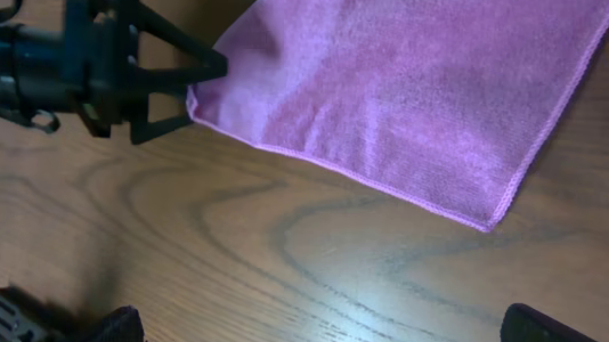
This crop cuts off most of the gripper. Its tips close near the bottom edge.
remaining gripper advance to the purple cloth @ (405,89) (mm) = 185
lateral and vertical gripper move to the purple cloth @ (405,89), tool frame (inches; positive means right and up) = [2.3, 1.4]
